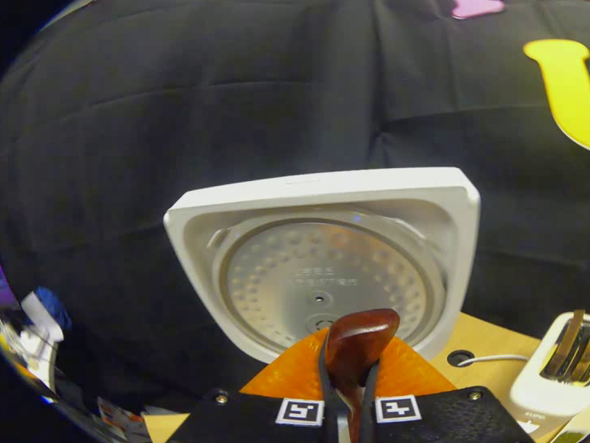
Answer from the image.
### Please compare the surface at (x=487, y=42) and the surface at (x=331, y=36) and say which is nearer to the camera. Tell me briefly.
The surface at (x=487, y=42) is in front.

### What's the range from the camera to the surface at (x=207, y=128)? Tell me briefly.
57.4 cm, roughly.

### Let me know whether the surface at (x=360, y=141) is farther from the camera than 100 cm.
no

### How far back from the lens is the surface at (x=364, y=31)? Tell me briefly.
It's about 62.4 cm away.

### I'm wondering how far the surface at (x=383, y=408) is from the surface at (x=207, y=128). Tell me briefly.
Approximately 65.5 cm.

### Can you tell me which is farther away, the surface at (x=427, y=73) or the surface at (x=383, y=408)? Tell me briefly.
Looks like the surface at (x=427, y=73).

